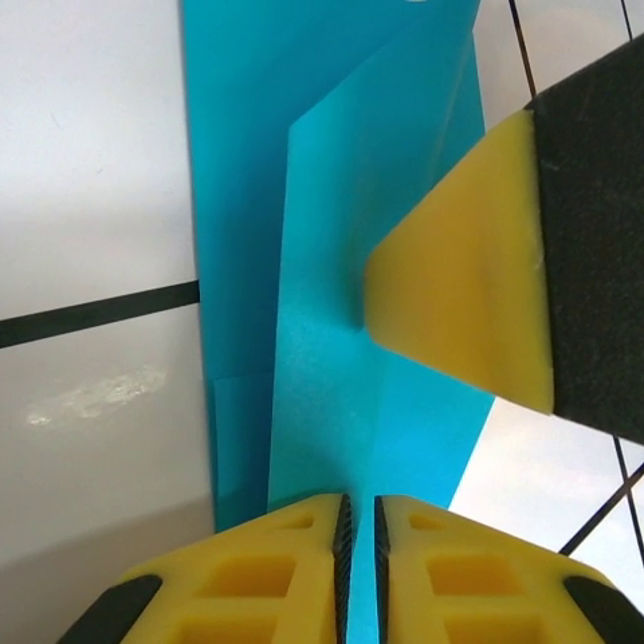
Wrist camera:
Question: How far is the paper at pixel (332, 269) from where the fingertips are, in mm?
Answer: Approximately 47 millimeters.

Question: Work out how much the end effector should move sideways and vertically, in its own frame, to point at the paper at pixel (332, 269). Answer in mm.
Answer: Left 6 millimeters / up 36 millimeters.

